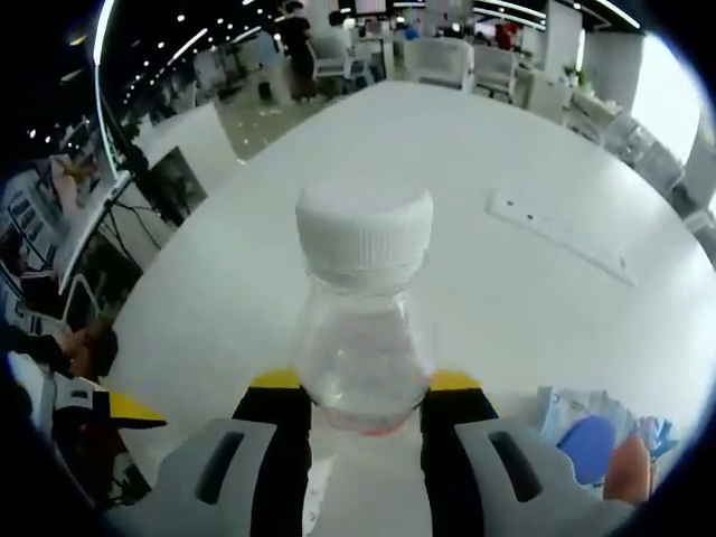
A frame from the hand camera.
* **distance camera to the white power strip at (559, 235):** 10 inches.
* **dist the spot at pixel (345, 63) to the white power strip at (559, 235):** 103 inches.
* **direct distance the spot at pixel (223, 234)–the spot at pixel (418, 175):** 12 inches.
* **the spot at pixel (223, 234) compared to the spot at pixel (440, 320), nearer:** The spot at pixel (440, 320).
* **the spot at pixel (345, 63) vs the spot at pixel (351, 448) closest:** The spot at pixel (351, 448).
